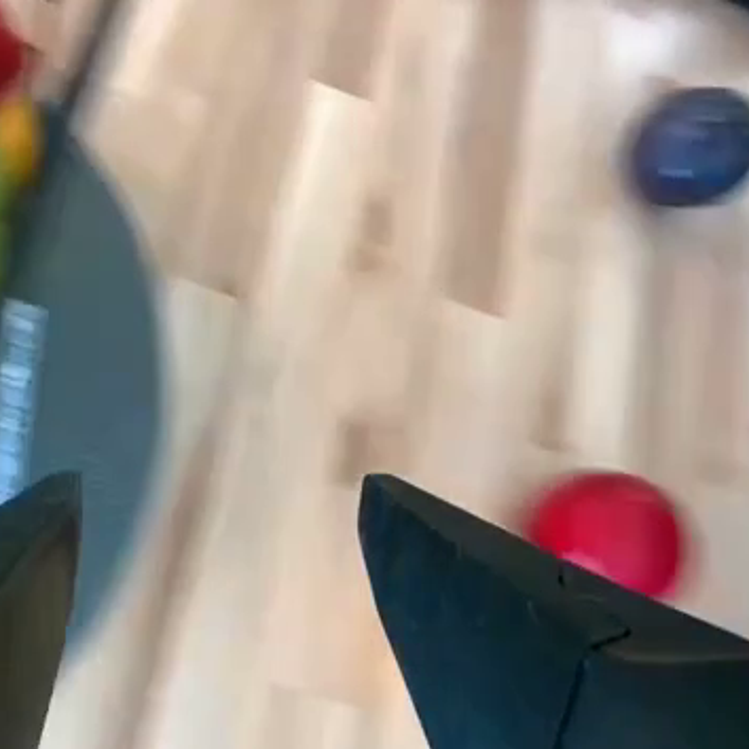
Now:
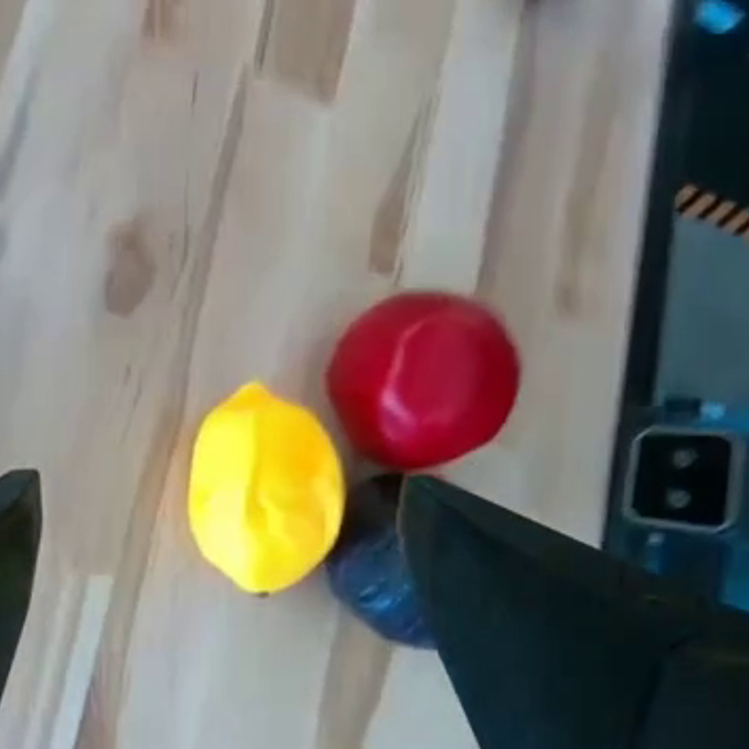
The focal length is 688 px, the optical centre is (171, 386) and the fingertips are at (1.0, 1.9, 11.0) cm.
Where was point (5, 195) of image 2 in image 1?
[260, 395]
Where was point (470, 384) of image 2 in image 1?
[642, 547]
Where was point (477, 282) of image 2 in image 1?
[631, 458]
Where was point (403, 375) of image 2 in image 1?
[583, 538]
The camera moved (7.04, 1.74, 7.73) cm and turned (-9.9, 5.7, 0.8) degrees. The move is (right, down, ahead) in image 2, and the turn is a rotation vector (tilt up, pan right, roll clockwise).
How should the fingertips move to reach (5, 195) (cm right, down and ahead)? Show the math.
In image 1: (260, 395)
Lens distortion: small
Without the rotation = (260, 395) rotated by (9.9, -5.7, -0.8) degrees = (191, 275)
Disparity in x = 191 - 5 = 186 px
Pixels from centre = 191 - 171 = 20 px
Depth = (focal length * move right - pixels from centre * move ahead) / disparity = (688 * 7.04 - 20 * 7.73) / 186 = (4843.52 - 154.6) / 186 = 4688.92 / 186 = 25.2 cm
Right of the camera = (x - centre x) * depth / focal length = (5 - 171) * 25.2 / 688 = -6.1 cm
Down from the camera = (y - centre y) * depth / focal length = (195 - 386) * 25.2 / 688 = -7.0 cm
Offset = (right, down, depth) - fingertips = (-6.1, -7.0, 25.2) - (1.0, 1.9, 11.0) = (-7.1, -8.9, 14.2) cm
Between the fingers? no
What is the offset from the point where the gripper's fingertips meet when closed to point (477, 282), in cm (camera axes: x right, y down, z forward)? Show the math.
In image 1: (631, 458)
Lens distortion: too large to triangulate
Depth by eye ~ 30.8 cm
Right of the camera = (x - centre x) * depth / focal length = (477 - 171) * 30.8 / 688 = 13.7 cm
Down from the camera = (y - centre y) * depth / focal length = (282 - 386) * 30.8 / 688 = -4.7 cm
Offset = (right, down, depth) - fingertips = (13.7, -4.7, 30.8) - (1.0, 1.9, 11.0) = (12.7, -6.6, 19.8) cm
Between the fingers? no
